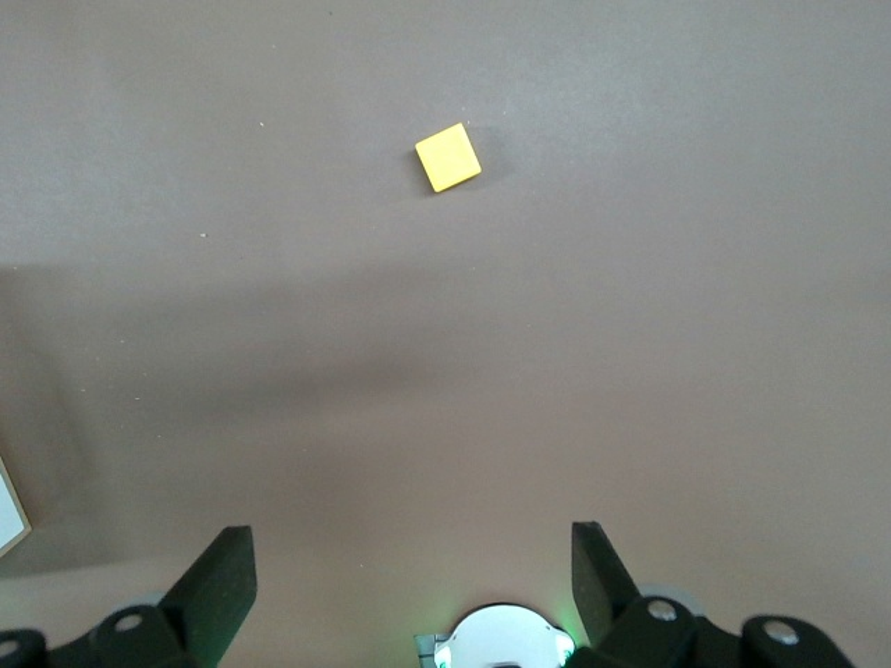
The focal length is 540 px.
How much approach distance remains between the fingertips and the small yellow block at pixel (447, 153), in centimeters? Approximately 37.8 cm.
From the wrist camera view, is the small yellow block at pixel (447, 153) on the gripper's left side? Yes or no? No.
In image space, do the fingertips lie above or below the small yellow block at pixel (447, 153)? Below.
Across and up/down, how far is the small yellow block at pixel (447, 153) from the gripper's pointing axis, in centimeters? 1.3 cm to the right, 19.3 cm up.
